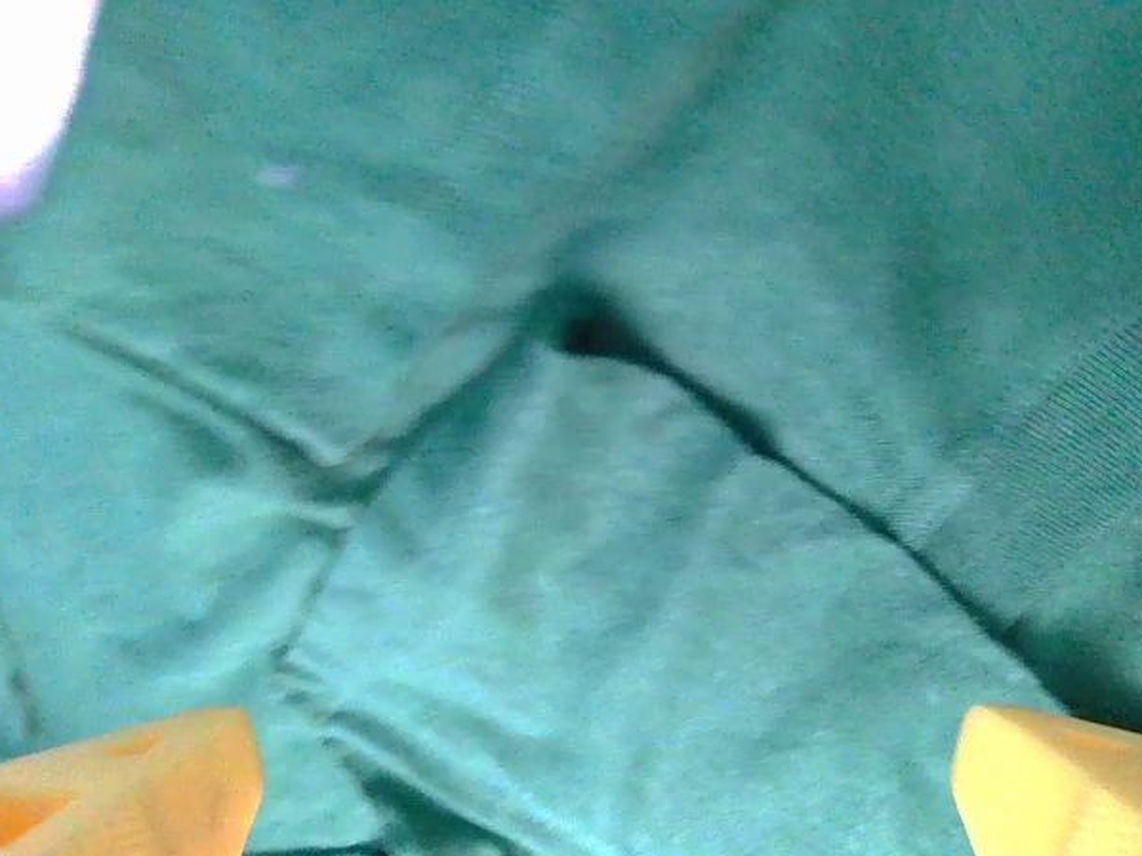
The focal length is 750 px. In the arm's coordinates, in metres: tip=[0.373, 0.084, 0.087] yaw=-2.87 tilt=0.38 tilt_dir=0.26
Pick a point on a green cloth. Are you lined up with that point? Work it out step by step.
Green cloth: at (605, 410)
Going straight down, the gripper lands at: (740, 474)
Offset right in the picture ≈ -0.030 m
Offset up in the picture ≈ 0.011 m
Picture right, in the arm's axes = (cos(yaw), sin(yaw)) = (cos(-2.87), sin(-2.87)) = (-0.963, -0.268)
Picture up, in the arm's axes = (-sin(yaw), cos(yaw)) = (0.268, -0.963)
Move = offset right · picture right + offset up · picture up = -0.030 · (-0.963, -0.268) + 0.011 · (0.268, -0.963) = (0.032, -0.003) m
New position = tip + move = (0.373, 0.084) + (0.032, -0.003) = (0.405, 0.081) m
Distance to move = √(0.032² + (-0.003)²) = 0.032 m
Lined up (within 0.02 m)? 0.032 ≥ 0.02, so no
